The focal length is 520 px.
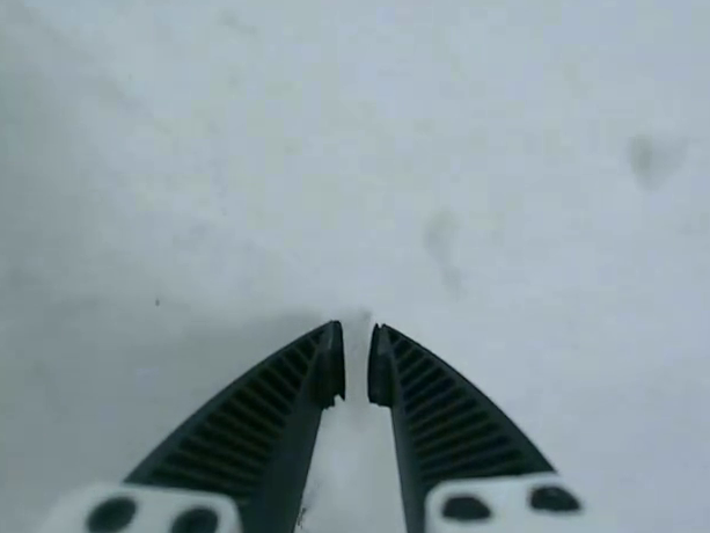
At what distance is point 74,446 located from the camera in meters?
0.134

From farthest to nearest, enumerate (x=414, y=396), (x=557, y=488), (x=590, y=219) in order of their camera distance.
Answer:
(x=590, y=219)
(x=414, y=396)
(x=557, y=488)

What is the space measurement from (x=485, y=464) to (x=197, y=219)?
84 millimetres

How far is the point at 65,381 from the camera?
13.2 centimetres

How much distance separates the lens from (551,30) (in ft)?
0.391

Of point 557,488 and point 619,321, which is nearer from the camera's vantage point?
point 557,488

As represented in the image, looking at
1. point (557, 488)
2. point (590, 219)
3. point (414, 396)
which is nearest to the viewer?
point (557, 488)

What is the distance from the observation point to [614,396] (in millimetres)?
140

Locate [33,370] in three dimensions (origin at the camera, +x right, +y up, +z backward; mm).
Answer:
(-78, -25, -131)

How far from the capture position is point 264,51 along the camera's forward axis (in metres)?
0.118

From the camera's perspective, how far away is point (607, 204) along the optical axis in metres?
0.128

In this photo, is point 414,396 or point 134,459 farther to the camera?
point 134,459

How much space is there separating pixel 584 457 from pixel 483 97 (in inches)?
3.94

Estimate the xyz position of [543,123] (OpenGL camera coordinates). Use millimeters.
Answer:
(45, 34, -123)

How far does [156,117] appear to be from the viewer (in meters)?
0.121

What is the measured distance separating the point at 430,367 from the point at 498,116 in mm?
61

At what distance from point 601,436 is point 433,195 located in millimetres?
82

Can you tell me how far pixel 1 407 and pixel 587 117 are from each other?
15.9cm

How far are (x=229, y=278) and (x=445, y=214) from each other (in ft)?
0.179

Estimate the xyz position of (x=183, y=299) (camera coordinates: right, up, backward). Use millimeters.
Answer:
(-42, -8, -129)

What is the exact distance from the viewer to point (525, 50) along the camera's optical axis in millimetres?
120

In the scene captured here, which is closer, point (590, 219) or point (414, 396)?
point (414, 396)

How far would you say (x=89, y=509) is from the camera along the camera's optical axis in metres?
0.075
